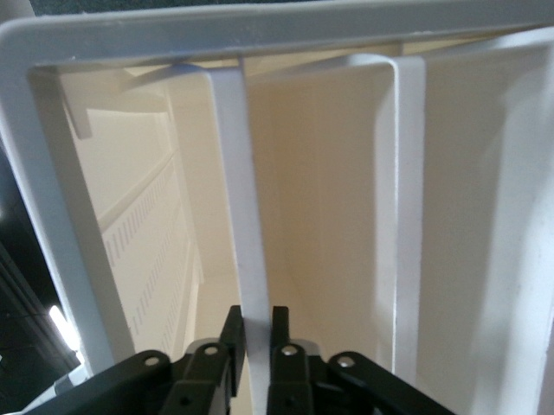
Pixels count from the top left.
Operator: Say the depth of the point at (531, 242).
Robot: Roughly 0.154 m.
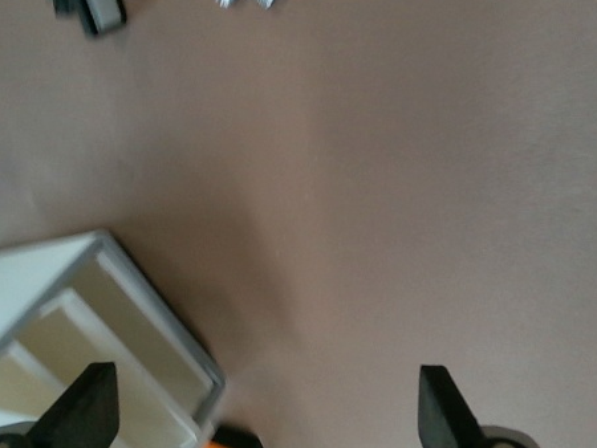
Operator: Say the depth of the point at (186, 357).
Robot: Roughly 0.678 m.
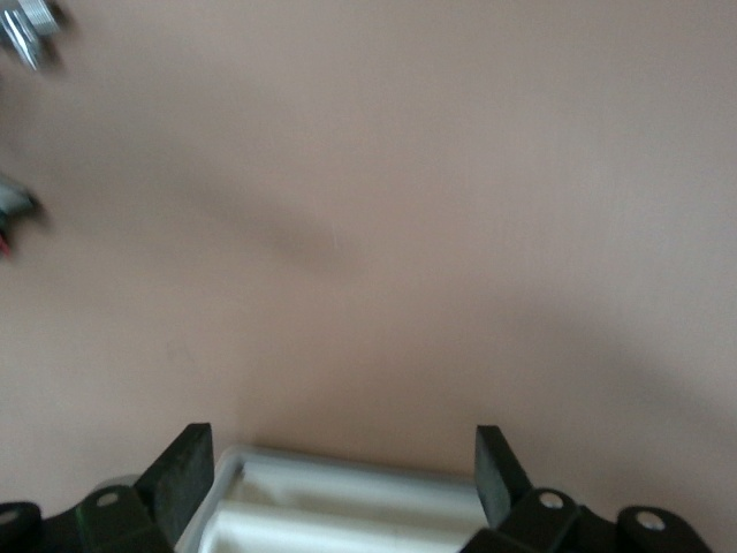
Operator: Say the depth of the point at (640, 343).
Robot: Roughly 0.362 m.
